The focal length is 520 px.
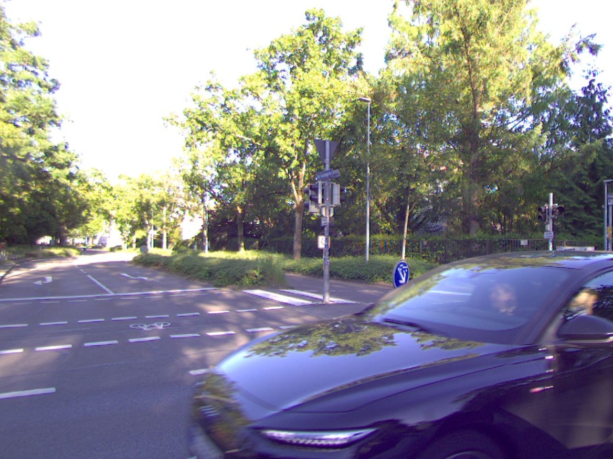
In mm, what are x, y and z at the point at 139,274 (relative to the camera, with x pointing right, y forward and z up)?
(-7279, 23268, -1918)

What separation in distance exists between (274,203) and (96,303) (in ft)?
122

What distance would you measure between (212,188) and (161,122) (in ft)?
75.7

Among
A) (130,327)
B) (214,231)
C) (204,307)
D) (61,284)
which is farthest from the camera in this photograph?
(214,231)

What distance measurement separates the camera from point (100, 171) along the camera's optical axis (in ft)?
236

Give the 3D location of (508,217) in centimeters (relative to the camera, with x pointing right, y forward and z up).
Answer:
(2039, 5080, 115)

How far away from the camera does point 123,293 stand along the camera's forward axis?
1597cm

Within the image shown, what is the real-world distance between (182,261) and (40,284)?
247 inches

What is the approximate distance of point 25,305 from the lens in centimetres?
1338

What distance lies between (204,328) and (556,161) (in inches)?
862

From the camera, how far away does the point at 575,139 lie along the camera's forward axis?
2443 cm

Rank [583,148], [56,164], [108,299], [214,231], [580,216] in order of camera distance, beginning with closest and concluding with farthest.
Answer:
[108,299], [583,148], [580,216], [56,164], [214,231]

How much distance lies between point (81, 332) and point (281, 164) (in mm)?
22650

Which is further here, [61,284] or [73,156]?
[73,156]

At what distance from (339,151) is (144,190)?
3881cm

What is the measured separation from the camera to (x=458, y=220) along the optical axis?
38885 mm

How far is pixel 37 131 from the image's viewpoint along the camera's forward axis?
144 ft

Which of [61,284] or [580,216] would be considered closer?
[61,284]

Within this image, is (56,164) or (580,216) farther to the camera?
(56,164)

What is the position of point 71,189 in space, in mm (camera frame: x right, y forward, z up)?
(-32837, 75556, 5391)

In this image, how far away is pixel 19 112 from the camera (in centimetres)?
4548

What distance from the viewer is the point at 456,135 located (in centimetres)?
2780

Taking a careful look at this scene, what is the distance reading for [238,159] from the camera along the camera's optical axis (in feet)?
147
